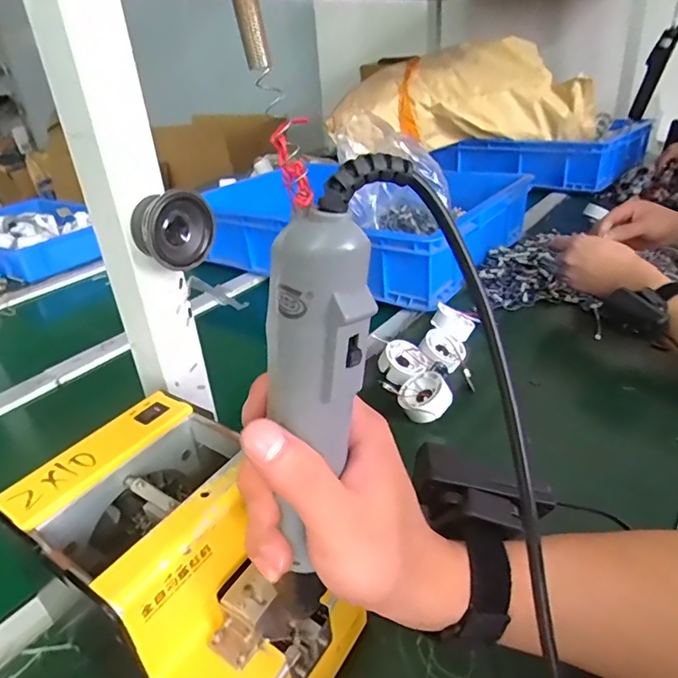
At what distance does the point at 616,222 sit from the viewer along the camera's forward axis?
30.05 inches

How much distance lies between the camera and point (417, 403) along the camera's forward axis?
52.9 cm

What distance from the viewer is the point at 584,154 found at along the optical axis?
1.158 m

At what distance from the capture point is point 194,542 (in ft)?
0.852

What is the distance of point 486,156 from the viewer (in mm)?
1299

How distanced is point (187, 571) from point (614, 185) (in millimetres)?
1342

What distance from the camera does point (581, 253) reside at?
65.6cm

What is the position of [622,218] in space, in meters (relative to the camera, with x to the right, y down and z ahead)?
(0.429, -0.182, 0.749)

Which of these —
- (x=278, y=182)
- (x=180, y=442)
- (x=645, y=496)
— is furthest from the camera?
(x=278, y=182)

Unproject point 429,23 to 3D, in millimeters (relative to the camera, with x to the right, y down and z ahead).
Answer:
(332, -1157, 1814)

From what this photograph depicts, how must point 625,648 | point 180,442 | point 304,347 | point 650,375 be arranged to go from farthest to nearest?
point 650,375
point 180,442
point 625,648
point 304,347

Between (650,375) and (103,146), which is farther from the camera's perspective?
(650,375)

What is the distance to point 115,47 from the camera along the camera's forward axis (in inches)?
11.94

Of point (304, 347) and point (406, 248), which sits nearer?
point (304, 347)

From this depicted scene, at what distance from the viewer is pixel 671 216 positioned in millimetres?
740

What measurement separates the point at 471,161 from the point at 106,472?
1.282m

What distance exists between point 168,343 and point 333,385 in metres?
0.245

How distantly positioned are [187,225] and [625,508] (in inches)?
22.24

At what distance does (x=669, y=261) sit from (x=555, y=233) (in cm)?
20.7

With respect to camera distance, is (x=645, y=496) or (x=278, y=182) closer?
(x=645, y=496)

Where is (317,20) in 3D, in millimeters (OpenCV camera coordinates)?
(-101, -1493, 2318)

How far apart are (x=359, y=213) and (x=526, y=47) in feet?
2.454

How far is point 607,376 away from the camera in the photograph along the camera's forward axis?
2.233 ft
